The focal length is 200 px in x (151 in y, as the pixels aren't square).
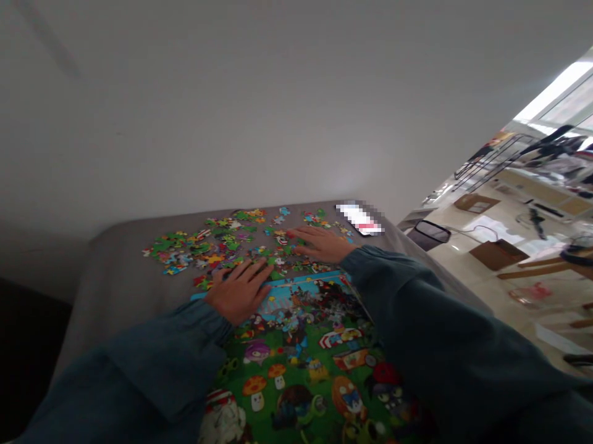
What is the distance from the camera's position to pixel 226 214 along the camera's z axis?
0.488 m

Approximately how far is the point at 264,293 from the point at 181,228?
0.846 feet

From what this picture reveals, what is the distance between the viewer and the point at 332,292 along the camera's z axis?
37.9cm

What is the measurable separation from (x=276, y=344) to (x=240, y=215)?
355 mm

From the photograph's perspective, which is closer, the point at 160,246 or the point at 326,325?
the point at 326,325

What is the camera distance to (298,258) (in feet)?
1.405

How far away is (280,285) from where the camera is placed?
0.371 metres

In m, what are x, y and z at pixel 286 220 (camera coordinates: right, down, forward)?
(-0.026, -0.007, 0.521)

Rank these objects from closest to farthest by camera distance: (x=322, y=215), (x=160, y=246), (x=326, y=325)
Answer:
(x=326, y=325), (x=160, y=246), (x=322, y=215)

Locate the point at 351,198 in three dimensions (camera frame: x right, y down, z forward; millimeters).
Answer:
(182, -105, 657)

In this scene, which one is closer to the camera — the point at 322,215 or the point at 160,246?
the point at 160,246

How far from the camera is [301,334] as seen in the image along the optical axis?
0.305 metres

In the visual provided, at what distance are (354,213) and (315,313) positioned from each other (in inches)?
16.05

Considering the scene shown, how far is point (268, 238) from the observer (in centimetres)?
45.8

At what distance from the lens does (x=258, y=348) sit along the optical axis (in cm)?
27.8

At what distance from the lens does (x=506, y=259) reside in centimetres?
154.6

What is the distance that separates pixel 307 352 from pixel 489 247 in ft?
6.887

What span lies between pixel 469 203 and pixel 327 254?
2.769 meters

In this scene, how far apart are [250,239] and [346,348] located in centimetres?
30.8

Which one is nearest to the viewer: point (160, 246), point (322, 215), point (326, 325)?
point (326, 325)

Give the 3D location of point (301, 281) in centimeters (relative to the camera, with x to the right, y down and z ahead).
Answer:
(0.9, 15.4, 38.5)

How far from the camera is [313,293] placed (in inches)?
14.44
